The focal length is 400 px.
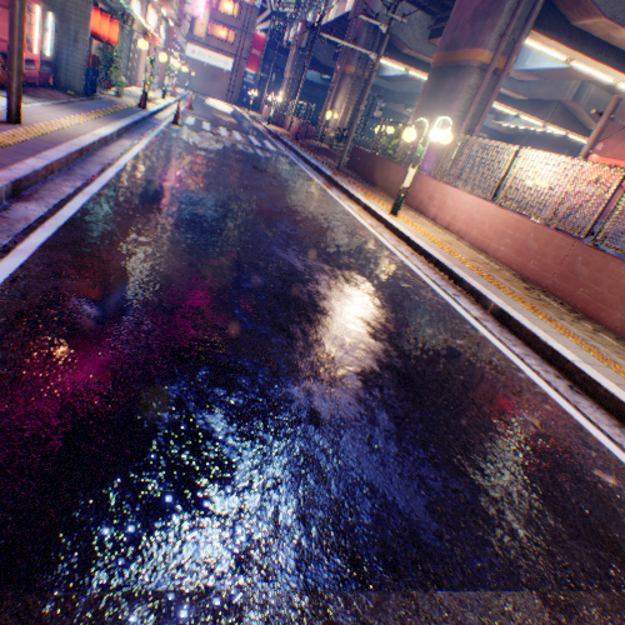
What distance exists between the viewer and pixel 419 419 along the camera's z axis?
314 cm

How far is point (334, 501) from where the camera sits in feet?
7.22

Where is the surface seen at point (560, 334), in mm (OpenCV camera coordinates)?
(3242, 263, 5624)

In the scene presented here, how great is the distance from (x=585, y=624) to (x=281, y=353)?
2.24 m

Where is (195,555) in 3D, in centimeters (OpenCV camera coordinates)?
(-49, 101, 170)

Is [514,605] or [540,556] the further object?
[540,556]

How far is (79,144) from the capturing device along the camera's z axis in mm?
6150

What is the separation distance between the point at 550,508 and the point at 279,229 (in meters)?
4.90

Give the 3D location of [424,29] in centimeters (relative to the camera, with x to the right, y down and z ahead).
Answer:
(680, -1747, 2417)

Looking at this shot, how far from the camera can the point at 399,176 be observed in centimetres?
1304

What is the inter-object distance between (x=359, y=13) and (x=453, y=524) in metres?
29.1

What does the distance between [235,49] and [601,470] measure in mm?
60202

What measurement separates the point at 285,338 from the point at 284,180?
27.3 feet

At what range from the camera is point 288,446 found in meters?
2.41

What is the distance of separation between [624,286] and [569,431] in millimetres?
3782

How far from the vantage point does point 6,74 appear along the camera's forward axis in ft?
26.8

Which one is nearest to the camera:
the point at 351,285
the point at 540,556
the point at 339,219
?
the point at 540,556

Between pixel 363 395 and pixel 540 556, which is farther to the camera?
pixel 363 395

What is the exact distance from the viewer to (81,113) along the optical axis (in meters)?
8.83

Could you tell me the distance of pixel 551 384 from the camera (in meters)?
4.57

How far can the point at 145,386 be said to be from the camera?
2.40 metres

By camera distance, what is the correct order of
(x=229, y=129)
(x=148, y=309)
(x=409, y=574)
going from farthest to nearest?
(x=229, y=129) → (x=148, y=309) → (x=409, y=574)

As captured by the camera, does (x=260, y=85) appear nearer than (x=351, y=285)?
No
